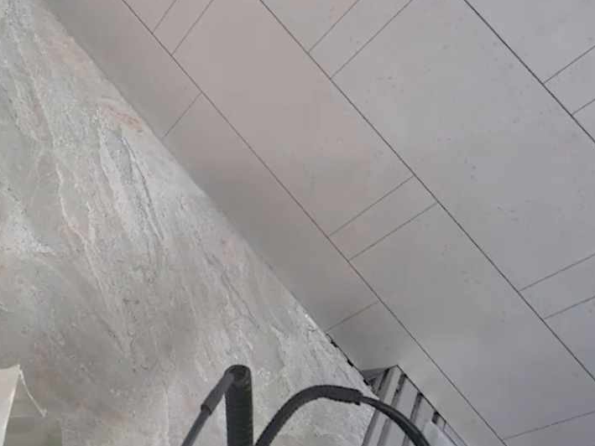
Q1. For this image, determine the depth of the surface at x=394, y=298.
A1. Somewhere near 31.0 inches.

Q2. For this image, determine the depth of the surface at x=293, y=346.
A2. Somewhere near 26.8 inches.

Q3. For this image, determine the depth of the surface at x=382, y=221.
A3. Somewhere near 29.7 inches.

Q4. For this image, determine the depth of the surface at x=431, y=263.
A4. Somewhere near 29.8 inches.

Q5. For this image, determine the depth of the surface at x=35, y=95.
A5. Somewhere near 22.8 inches.

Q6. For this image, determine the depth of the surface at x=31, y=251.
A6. Somewhere near 18.4 inches.

